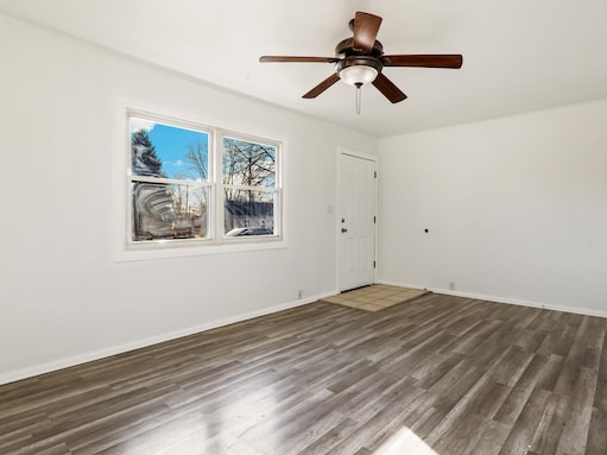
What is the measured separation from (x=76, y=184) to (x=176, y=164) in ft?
3.00

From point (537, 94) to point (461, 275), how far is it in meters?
2.67

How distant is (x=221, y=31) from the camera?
267 cm

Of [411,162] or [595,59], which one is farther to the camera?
[411,162]

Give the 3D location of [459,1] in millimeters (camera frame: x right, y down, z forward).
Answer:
(1025, -1484, 2168)

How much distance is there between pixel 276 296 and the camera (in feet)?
14.7

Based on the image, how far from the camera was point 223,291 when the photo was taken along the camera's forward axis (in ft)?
12.9

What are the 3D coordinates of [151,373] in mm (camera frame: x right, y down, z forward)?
(-1166, 1126, 2786)

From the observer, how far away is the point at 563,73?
319 centimetres

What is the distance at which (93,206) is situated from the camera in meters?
3.05

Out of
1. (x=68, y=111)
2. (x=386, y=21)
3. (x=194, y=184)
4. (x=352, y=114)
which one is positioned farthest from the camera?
(x=352, y=114)

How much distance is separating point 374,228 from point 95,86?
4.47 meters

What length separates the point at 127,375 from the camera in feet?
9.04

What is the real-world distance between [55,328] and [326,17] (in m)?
3.14

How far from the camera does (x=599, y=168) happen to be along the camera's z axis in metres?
3.98

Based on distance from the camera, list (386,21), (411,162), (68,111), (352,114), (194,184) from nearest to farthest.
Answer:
(386,21)
(68,111)
(194,184)
(352,114)
(411,162)

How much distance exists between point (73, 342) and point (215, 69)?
269cm

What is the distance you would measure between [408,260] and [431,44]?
3764 mm

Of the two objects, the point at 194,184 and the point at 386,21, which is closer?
the point at 386,21

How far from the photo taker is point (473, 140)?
197 inches

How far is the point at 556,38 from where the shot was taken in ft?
8.43

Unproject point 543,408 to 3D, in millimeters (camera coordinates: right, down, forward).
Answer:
(1529, 1146, 2137)

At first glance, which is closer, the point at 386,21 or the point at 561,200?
the point at 386,21
